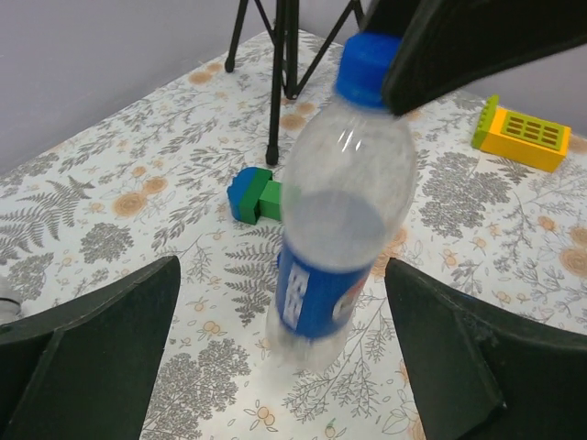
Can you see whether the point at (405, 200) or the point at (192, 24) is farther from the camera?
point at (192, 24)
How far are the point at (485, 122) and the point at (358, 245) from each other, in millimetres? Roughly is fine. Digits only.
441
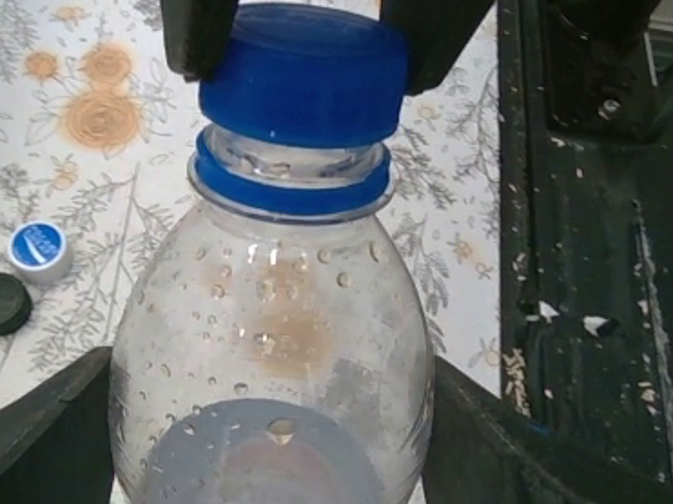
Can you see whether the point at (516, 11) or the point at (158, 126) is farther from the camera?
point at (516, 11)
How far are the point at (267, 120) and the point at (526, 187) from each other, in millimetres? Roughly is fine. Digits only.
364
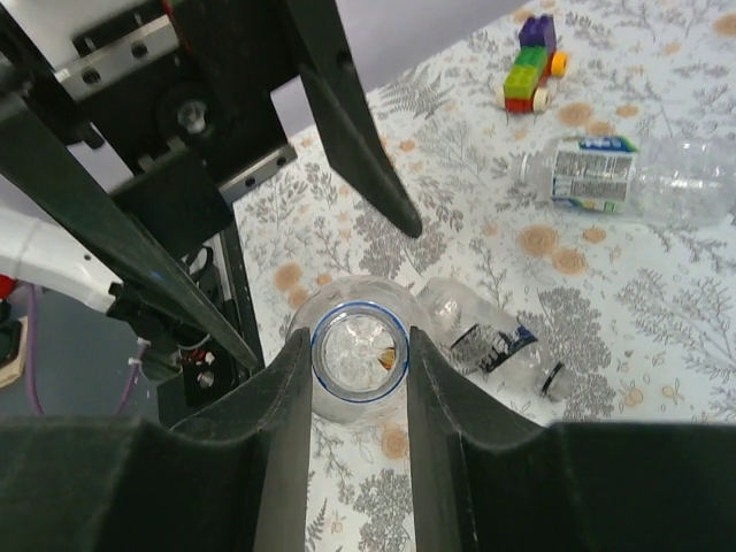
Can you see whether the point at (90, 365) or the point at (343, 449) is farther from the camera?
point at (90, 365)
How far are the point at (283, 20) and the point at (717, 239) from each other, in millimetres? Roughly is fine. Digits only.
430
